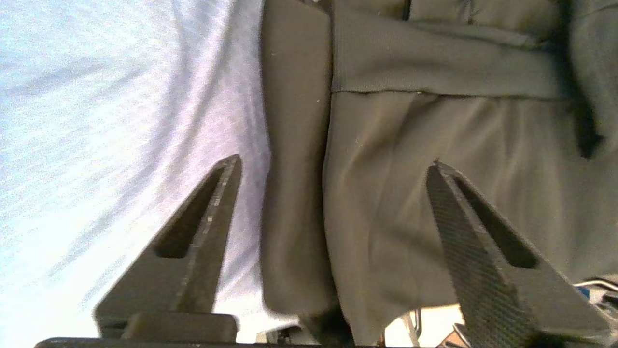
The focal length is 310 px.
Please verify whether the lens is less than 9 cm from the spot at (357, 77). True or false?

False.

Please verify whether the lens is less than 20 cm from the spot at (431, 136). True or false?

False.

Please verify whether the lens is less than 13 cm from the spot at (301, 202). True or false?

False.

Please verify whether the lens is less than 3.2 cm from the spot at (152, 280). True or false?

False.

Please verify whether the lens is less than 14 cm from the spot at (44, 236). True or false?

False.

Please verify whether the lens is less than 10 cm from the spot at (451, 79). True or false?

False.

